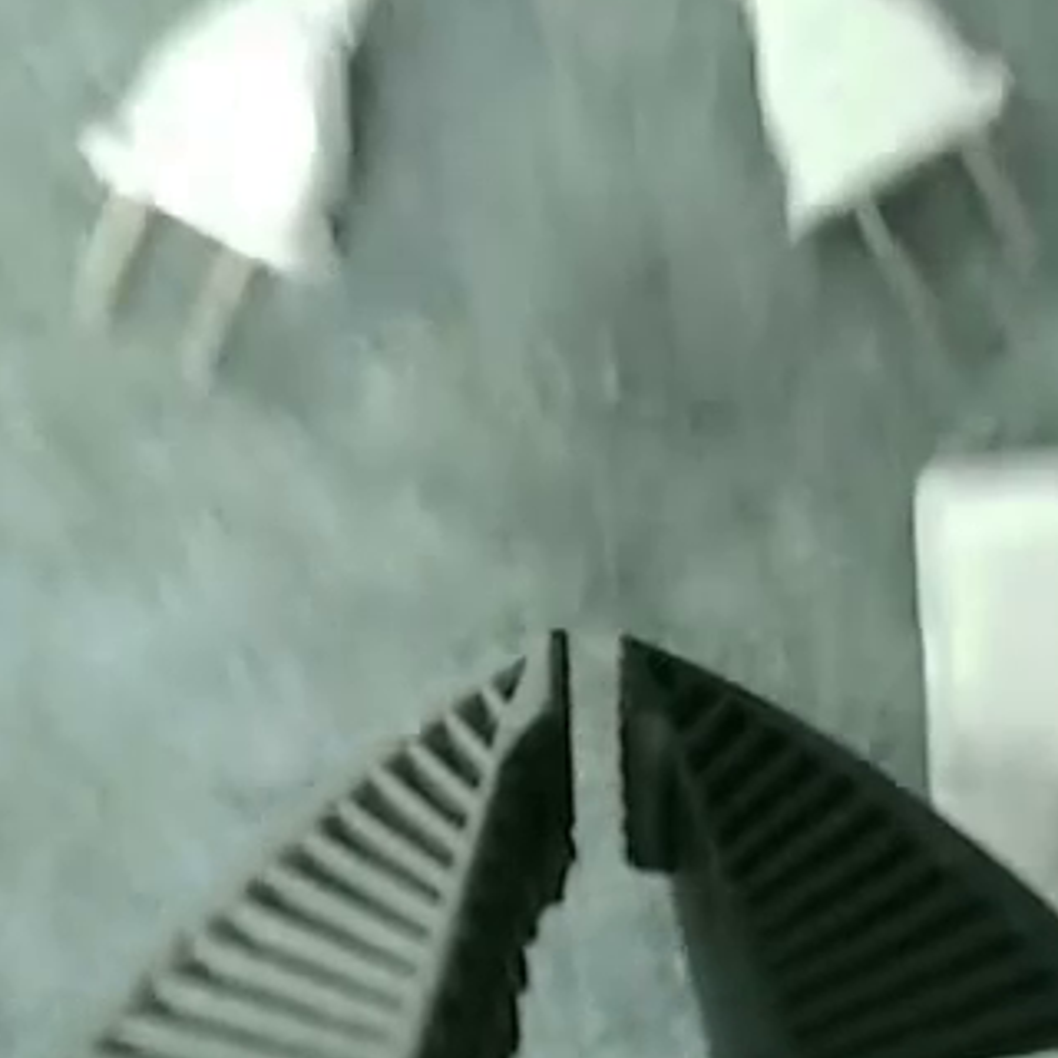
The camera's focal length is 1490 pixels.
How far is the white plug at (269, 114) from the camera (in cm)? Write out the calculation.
True span ~ 2.4 cm
Edge pixels: (167, 37), (344, 171)
Span in pixels = sqrt((344 - 167)**2 + (171 - 37)**2) = 222 px
Distance from the camera = focal length * true span / span in pixels = 1490 * 2.4 / 222 = 16.1 cm
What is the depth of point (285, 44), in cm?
15.7
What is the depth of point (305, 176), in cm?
15.8
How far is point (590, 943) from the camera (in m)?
0.160
